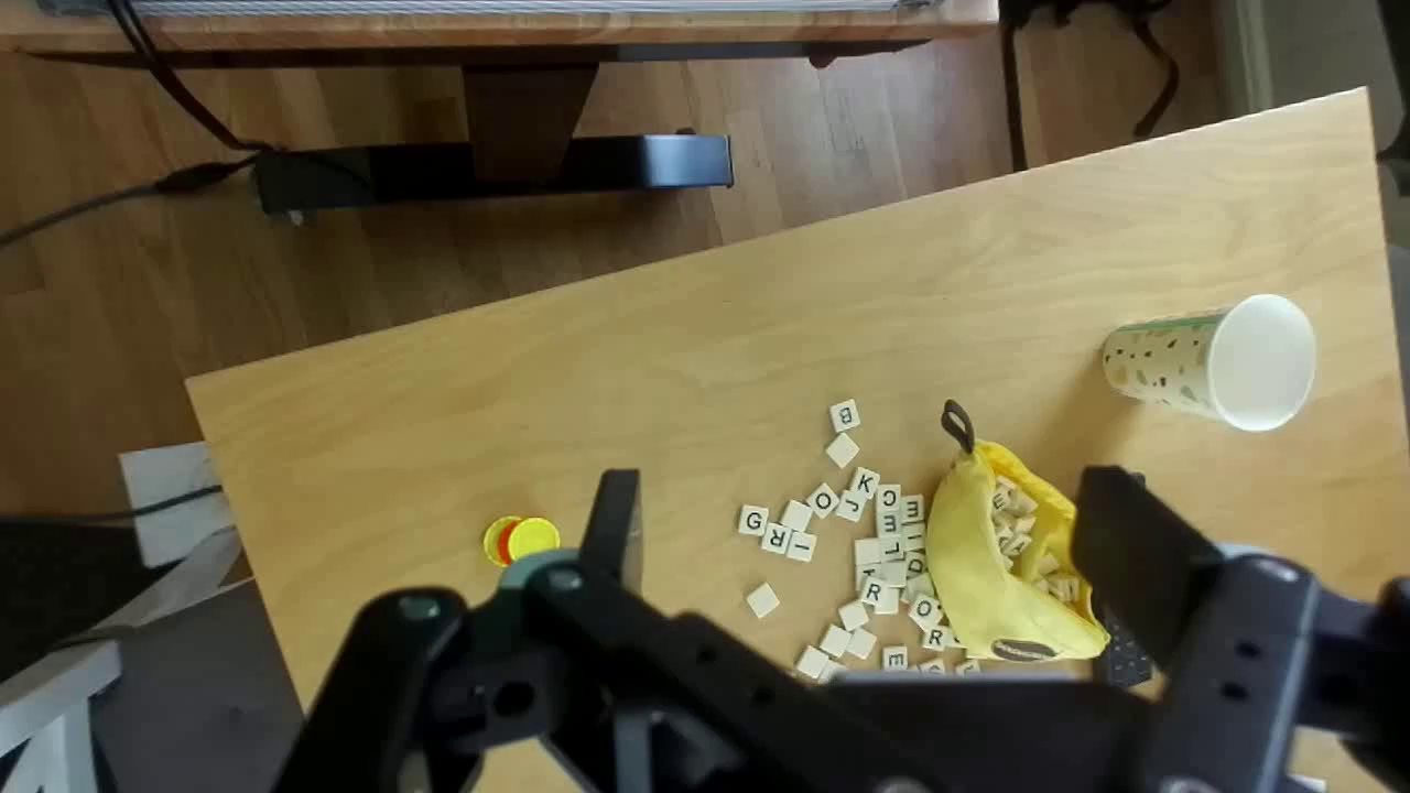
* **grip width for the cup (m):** 0.074
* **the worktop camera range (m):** 0.536
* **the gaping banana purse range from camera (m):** 0.565
